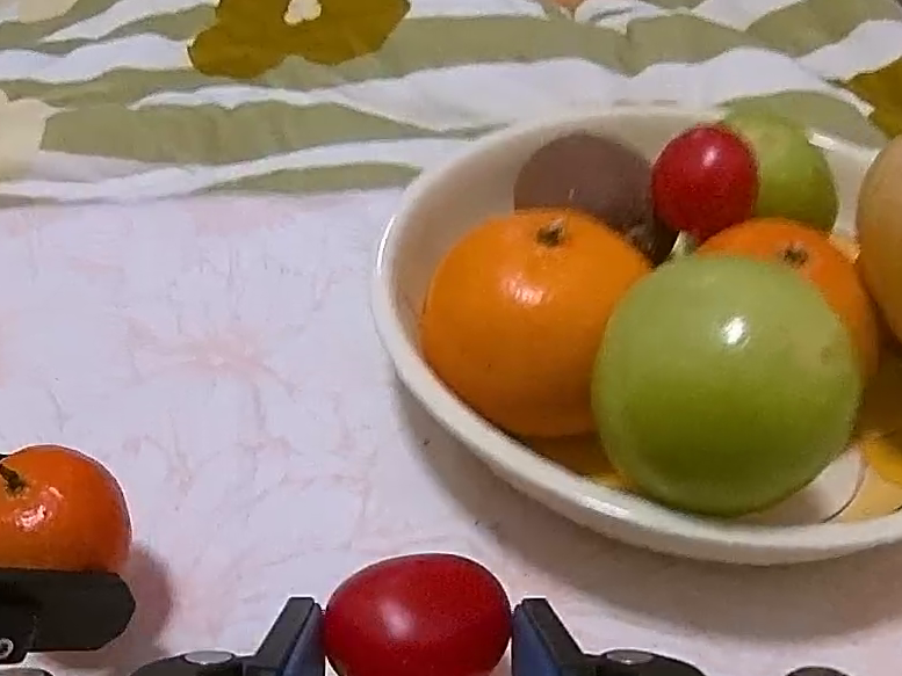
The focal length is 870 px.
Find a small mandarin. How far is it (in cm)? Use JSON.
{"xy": [45, 510], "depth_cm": 16.7}
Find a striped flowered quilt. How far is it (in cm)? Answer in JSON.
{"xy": [283, 50], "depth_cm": 83.4}
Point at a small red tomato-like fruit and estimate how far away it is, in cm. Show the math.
Location: (417, 630)
Edges: (336, 671), (503, 588)
Apparent span = sqrt((503 - 336)**2 + (671 - 588)**2) = 186 px
Real span ~ 3.1 cm
Distance from the camera = focal length * real span / apparent span = 870 * 3.1 / 186 = 14.5 cm
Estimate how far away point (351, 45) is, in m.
0.803
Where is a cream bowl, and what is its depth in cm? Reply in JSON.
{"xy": [632, 514], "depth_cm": 16.8}
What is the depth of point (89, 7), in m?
1.007
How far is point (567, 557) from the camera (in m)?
0.201
